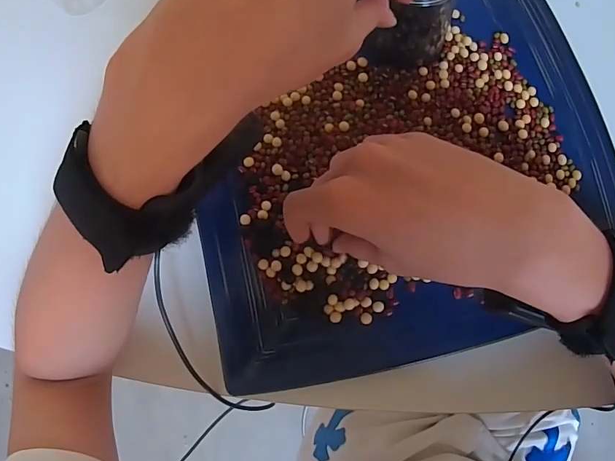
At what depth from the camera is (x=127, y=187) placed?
0.495ft

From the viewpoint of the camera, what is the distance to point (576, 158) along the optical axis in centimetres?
28.2

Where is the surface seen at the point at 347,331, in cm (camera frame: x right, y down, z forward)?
(2.7, 6.5, 28.5)

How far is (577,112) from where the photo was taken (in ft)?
0.926

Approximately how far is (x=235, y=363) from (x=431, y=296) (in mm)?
136

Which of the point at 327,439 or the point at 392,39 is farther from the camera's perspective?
the point at 327,439

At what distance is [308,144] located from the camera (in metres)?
0.308

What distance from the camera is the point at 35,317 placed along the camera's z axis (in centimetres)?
22.4

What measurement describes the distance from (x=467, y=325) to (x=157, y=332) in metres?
0.215

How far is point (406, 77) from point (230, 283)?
0.191 m

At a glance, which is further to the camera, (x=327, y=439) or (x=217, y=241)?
(x=327, y=439)

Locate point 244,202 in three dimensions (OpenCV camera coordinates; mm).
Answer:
(-43, -19, 302)

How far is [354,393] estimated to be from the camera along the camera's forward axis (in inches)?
11.15

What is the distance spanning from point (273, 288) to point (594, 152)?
0.834 ft

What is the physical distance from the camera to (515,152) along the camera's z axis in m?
0.289

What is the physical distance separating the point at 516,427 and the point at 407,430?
0.392ft

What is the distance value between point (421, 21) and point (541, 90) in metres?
0.105

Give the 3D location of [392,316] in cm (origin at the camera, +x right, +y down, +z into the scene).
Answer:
(5.6, 5.5, 28.4)

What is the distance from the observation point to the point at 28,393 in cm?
23.2

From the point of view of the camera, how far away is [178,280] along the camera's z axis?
1.056 ft
